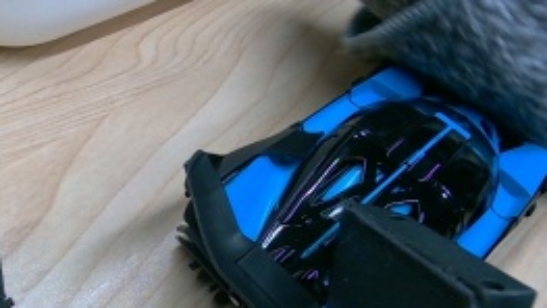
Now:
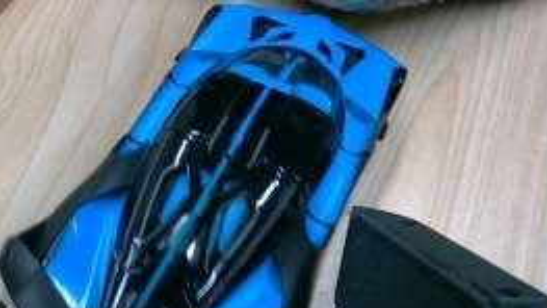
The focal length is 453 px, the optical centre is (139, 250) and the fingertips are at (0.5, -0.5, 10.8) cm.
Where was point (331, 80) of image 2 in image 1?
[491, 151]
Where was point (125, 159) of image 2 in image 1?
[302, 136]
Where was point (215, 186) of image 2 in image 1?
[388, 186]
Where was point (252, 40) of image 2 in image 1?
[423, 95]
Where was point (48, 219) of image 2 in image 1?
[227, 155]
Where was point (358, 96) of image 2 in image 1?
[514, 172]
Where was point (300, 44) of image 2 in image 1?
[465, 114]
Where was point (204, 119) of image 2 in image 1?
[387, 130]
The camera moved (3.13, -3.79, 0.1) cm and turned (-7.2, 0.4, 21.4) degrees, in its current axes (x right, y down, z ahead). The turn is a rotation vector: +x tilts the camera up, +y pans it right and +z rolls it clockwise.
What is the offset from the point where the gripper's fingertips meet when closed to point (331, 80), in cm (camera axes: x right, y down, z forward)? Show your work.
Match in image 1: (491, 151)
Lens distortion: small
Corrected for the turn = (491, 151) rotated by (7.2, -0.4, -21.4) degrees = (431, -38)
Disparity in y = -38 - 80 = -118 px
Pixels from centre = -38 - 250 = -288 px
Depth = (focal length · move down - pixels from centre · move ahead) / disparity = (453 · (-3.79) - (-288) · 0.1) / (-118) = (-1716.87 - (-28.8)) / (-118) = -1688.07 / (-118) = 14.3 cm
Right of the camera = (x - centre x) · depth / focal length = (331 - 139) · 14.3 / 453 = 6.1 cm
Down from the camera = (y - centre y) · depth / focal length = (80 - 250) · 14.3 / 453 = -5.4 cm
Offset = (right, down, depth) - fingertips = (6.1, -5.4, 14.3) - (0.5, -0.5, 10.8) = (5.6, -4.9, 3.5) cm
Would closing now pinch that exact spot? no
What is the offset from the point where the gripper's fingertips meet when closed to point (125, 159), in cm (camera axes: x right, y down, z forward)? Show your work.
Match in image 1: (302, 136)
Lens distortion: small
Corrected for the turn = (302, 136) rotated by (7.2, -0.4, -21.4) degrees = (240, 20)
Disparity in y = 20 - 159 = -139 px
Pixels from centre = 20 - 250 = -230 px
Depth = (focal length · move down - pixels from centre · move ahead) / disparity = (453 · (-3.79) - (-230) · 0.1) / (-139) = (-1716.87 - (-23)) / (-139) = -1693.87 / (-139) = 12.2 cm
Right of the camera = (x - centre x) · depth / focal length = (125 - 139) · 12.2 / 453 = -0.4 cm
Down from the camera = (y - centre y) · depth / focal length = (159 - 250) · 12.2 / 453 = -2.5 cm
Offset = (right, down, depth) - fingertips = (-0.4, -2.5, 12.2) - (0.5, -0.5, 10.8) = (-0.9, -2.0, 1.4) cm
Would closing now pinch that exact spot? no
